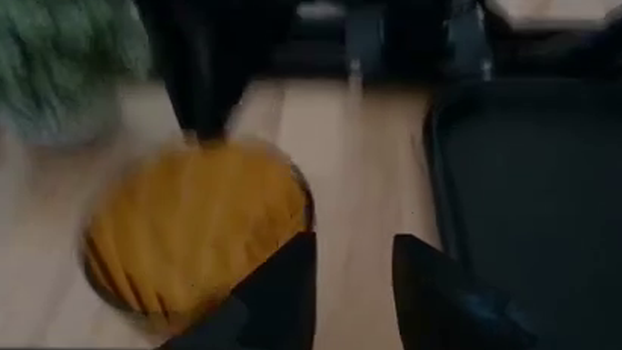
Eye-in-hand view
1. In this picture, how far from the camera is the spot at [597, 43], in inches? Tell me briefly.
Around 15.5 inches.
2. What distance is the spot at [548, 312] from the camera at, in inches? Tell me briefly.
Roughly 10.8 inches.
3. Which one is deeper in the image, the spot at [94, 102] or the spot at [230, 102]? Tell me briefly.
It would be the spot at [94, 102].
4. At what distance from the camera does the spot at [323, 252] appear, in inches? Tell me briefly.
Approximately 12.3 inches.
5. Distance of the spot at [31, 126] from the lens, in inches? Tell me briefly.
About 12.8 inches from the camera.
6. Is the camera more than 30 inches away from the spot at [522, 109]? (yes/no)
no
